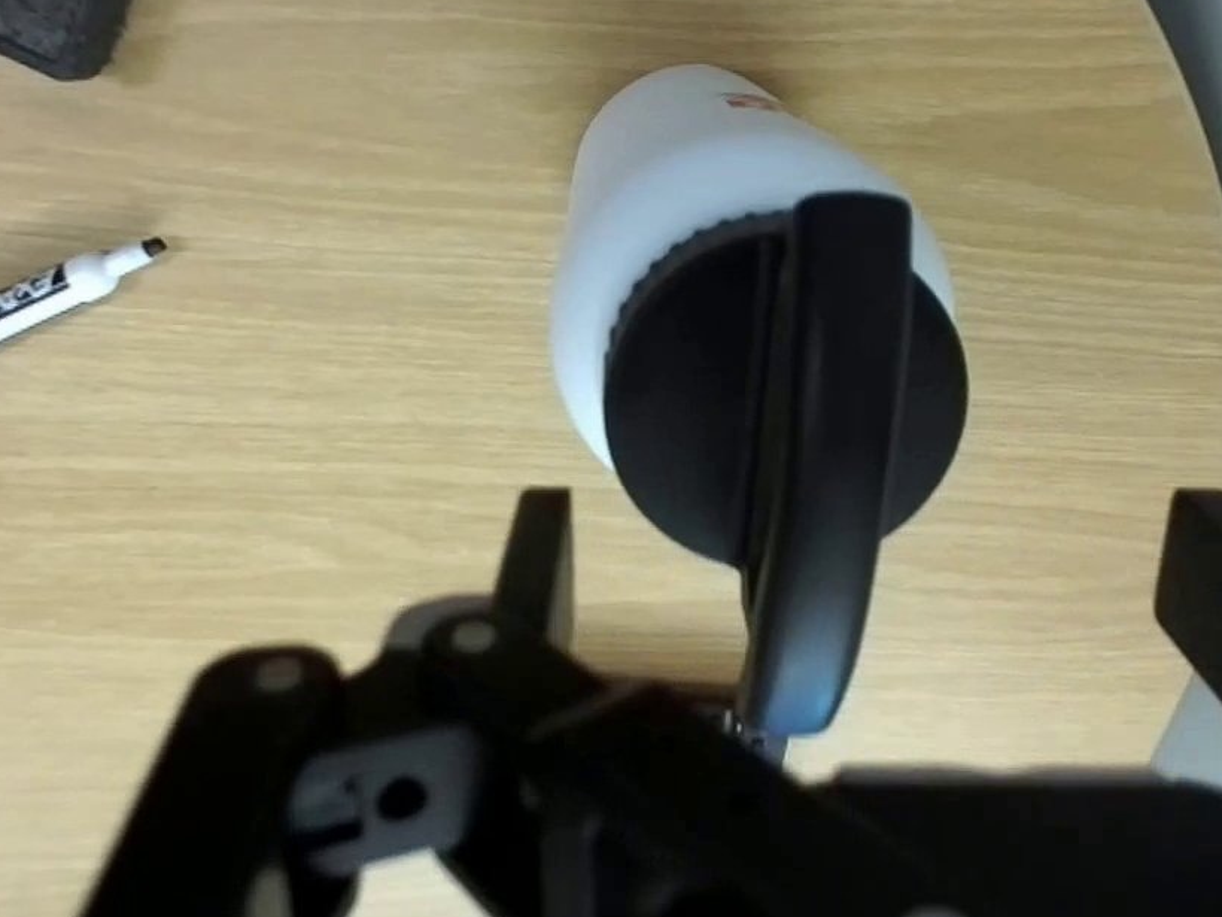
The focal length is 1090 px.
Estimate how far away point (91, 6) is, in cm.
36.8
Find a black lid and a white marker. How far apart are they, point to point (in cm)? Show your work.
Black lid: pixel (719, 449), depth ≈ 19.9 cm
White marker: pixel (84, 278), depth ≈ 41.1 cm
Difference across the image ≈ 23.3 cm
Depth difference = 41.1 - 19.9 = 21.2 cm
Distance = sqrt(difference across the image^2 + depth difference^2) = sqrt(23.3^2 + 21.2^2) = 31.5 cm
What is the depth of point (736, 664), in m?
0.508
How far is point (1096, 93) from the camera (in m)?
0.424
